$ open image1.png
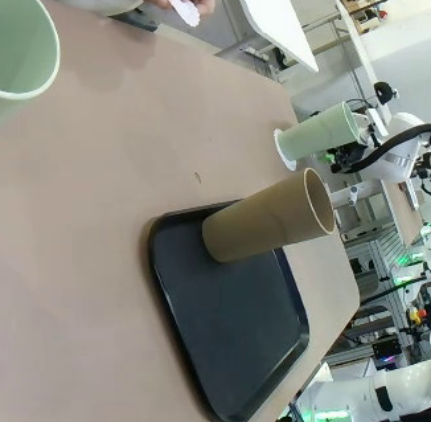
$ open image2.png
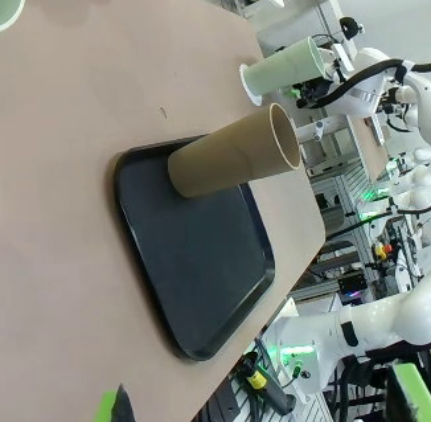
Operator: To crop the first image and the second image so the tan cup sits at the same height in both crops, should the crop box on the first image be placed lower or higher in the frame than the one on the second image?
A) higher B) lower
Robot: B
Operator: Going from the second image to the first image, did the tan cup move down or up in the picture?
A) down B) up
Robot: A
